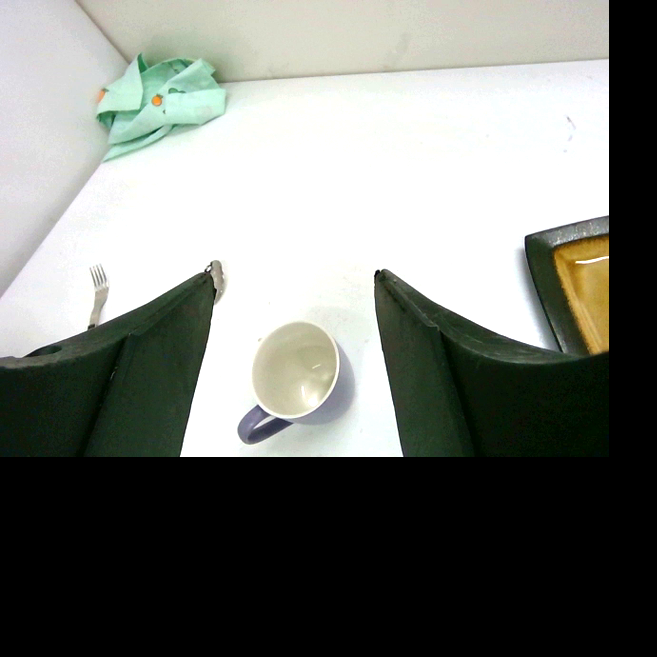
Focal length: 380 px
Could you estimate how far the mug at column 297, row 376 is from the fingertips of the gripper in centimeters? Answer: About 25.2 cm from the mug at column 297, row 376.
